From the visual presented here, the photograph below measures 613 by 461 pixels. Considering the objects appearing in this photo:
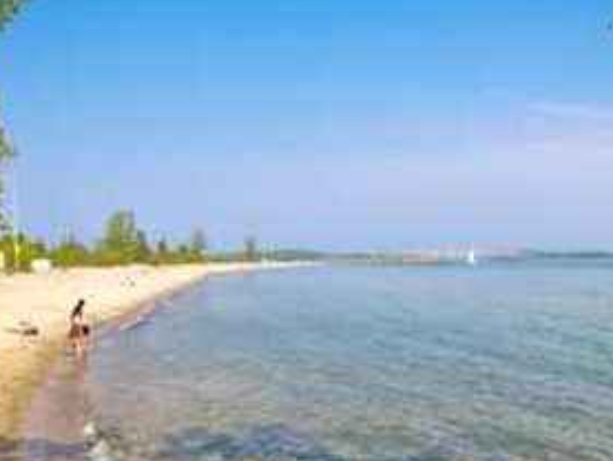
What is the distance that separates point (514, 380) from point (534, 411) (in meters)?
5.14

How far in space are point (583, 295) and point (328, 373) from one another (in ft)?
198

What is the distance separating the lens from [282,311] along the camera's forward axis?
56330 mm

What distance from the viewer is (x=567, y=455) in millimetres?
14310

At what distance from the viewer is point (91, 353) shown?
2887 centimetres

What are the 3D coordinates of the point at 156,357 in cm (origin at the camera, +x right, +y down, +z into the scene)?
(-646, 571, 2851)

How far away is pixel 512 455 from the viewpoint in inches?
564

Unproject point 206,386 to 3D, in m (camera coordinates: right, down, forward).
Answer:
(-3.33, 5.44, 22.12)

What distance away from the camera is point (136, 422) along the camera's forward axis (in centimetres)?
1691

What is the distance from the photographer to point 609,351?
3102 centimetres

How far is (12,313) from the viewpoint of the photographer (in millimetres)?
37790

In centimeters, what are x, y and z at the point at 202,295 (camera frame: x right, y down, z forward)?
(-1203, 825, 7808)

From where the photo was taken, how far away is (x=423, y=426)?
56.0 feet

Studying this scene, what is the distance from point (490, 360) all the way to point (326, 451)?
16253 millimetres

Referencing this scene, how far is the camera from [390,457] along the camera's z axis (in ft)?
46.6
